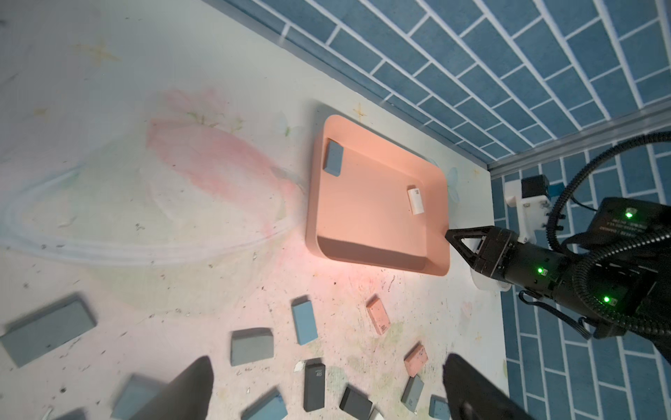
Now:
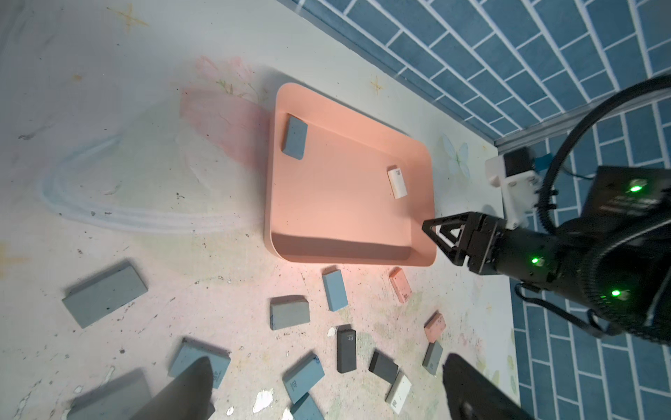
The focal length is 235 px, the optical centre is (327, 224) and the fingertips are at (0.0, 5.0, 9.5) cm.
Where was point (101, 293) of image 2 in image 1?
[43, 330]
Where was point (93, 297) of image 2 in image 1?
[33, 334]
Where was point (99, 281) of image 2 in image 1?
[42, 317]
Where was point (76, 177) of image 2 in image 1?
[29, 210]
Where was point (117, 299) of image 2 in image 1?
[60, 336]
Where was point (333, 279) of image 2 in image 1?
[303, 311]
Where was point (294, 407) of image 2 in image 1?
out of view
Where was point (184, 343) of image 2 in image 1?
[131, 381]
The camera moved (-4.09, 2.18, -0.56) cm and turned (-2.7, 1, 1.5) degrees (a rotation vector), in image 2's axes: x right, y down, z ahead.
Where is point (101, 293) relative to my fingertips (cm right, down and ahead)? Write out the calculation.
In image 1: (43, 330)
Lens distortion: small
With the camera's turn undone = (43, 330) rotated by (2.7, -1, -1.5) degrees = (42, 326)
Shift in x = 42 - 101 = -59 px
Pixels from centre = 42 - 327 = -285 px
Depth = (focal length × move right - pixels from centre × move ahead) / shift = (235 × (-4.09) - (-285) × (-0.56)) / (-59) = (-961.15 - 159.6) / (-59) = -1120.75 / (-59) = 19.0 cm
Right of the camera ≈ -18.3 cm
Down from the camera ≈ 5.1 cm
Offset = (right, down, depth) - fingertips = (-18.3, 5.1, 19.0) - (0.0, 5.0, 9.5) = (-18.3, 0.1, 9.5) cm
Is that point where the fingertips would close? no
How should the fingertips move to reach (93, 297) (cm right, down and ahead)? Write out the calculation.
In image 1: (33, 334)
Lens distortion: small
With the camera's turn undone = (33, 334) rotated by (2.7, -1, -1.5) degrees = (32, 331)
Shift in x = 32 - 93 = -61 px
Pixels from centre = 32 - 327 = -295 px
Depth = (focal length × move right - pixels from centre × move ahead) / shift = (235 × (-4.09) - (-295) × (-0.56)) / (-61) = (-961.15 - 165.2) / (-61) = -1126.35 / (-61) = 18.5 cm
Right of the camera ≈ -18.5 cm
Down from the camera ≈ 5.3 cm
Offset = (right, down, depth) - fingertips = (-18.5, 5.3, 18.5) - (0.0, 5.0, 9.5) = (-18.5, 0.3, 9.0) cm
Is that point where the fingertips would close? no
